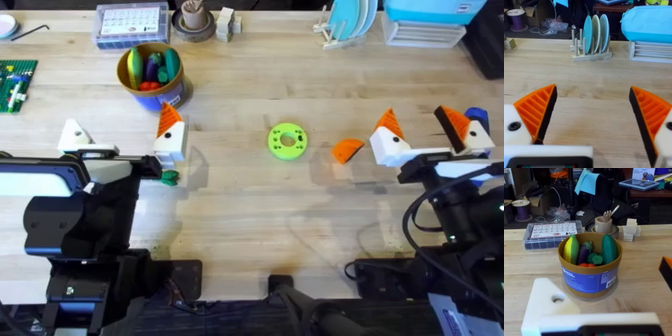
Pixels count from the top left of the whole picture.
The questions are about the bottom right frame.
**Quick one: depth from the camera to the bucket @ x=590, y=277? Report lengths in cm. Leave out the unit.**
32.3

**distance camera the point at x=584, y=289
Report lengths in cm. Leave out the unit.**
34.4

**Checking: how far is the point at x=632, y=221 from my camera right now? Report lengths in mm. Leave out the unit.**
576

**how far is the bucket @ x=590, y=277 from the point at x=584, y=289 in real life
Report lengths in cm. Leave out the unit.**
3.5

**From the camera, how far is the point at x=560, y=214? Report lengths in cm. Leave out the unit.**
246.8

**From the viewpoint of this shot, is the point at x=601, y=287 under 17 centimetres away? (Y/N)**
N.

